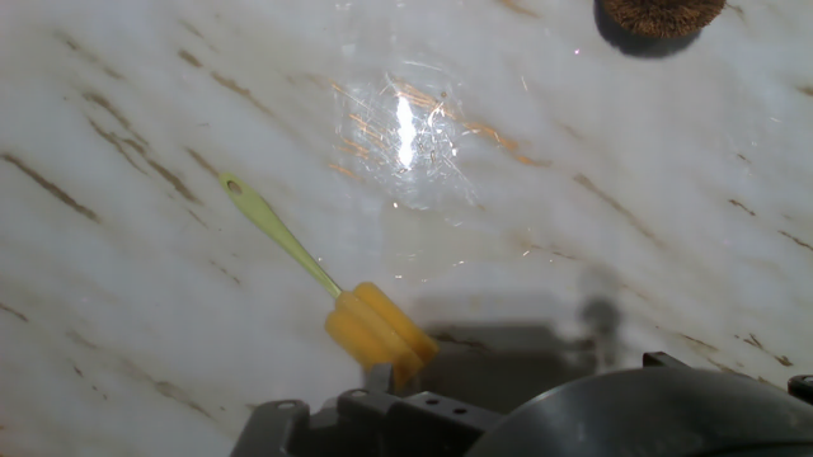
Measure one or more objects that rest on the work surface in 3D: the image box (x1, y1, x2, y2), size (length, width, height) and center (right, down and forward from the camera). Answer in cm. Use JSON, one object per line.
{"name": "yellow sponge brush", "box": [220, 173, 440, 388], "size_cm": [19.7, 4.2, 4.9], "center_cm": [-6.6, 3.2, 40.4]}

